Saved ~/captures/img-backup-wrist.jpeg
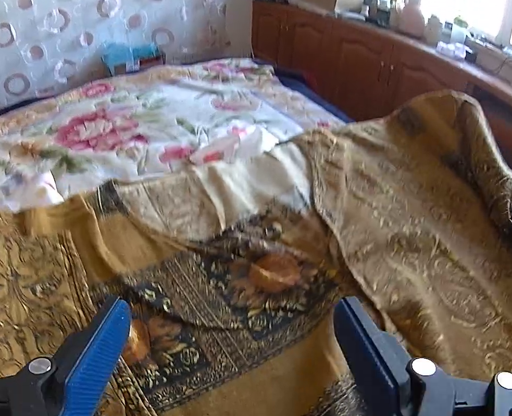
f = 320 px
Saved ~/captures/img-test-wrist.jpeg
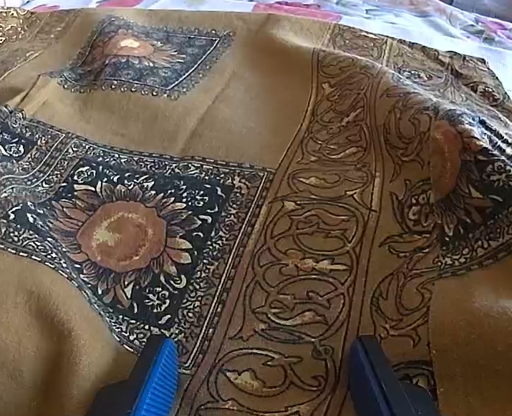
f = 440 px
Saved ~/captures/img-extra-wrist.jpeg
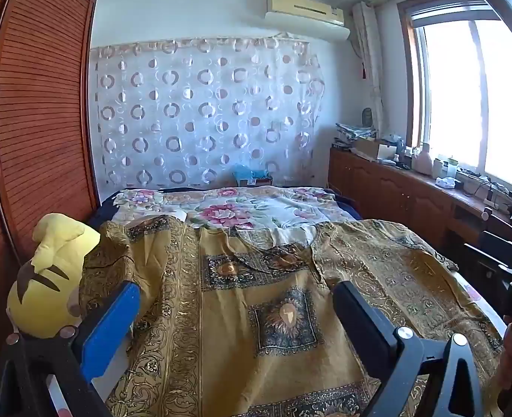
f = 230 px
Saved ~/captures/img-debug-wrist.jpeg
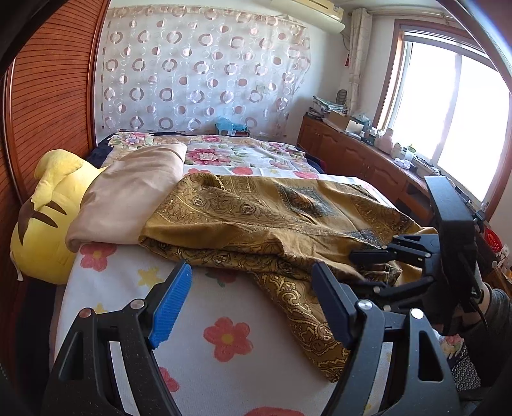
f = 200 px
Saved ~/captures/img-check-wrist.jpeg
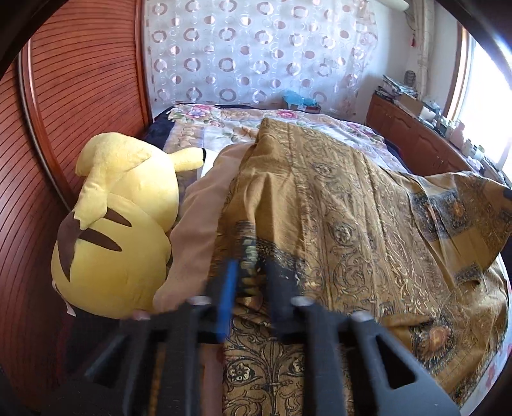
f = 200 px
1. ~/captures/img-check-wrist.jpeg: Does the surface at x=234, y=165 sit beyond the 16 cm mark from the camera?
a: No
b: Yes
b
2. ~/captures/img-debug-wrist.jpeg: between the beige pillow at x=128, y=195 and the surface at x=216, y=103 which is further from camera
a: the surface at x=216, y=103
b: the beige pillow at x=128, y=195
a
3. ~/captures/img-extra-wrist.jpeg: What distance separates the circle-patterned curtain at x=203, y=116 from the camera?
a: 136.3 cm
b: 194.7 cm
b
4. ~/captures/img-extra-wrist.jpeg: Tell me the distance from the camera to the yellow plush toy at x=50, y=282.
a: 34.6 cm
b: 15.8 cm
a
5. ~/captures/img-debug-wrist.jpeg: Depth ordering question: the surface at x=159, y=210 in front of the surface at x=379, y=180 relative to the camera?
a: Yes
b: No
a
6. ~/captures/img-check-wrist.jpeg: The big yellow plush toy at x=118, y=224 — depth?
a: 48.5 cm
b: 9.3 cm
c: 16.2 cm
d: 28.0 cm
d
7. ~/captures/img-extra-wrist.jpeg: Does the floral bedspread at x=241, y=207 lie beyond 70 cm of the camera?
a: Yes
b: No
a
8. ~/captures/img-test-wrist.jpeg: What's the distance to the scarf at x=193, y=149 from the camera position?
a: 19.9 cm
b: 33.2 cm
a
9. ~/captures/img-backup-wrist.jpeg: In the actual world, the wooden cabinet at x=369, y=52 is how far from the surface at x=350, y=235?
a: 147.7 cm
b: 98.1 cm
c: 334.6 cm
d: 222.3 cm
a
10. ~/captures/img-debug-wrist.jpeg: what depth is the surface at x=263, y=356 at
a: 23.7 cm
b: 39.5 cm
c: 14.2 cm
c
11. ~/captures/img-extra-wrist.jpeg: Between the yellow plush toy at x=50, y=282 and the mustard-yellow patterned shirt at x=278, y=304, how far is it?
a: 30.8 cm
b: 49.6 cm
b
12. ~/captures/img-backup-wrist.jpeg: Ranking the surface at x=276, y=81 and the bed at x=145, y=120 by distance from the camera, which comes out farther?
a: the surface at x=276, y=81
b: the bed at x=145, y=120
a
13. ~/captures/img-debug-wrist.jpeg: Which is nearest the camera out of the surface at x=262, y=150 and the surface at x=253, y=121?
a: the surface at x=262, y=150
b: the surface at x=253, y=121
a
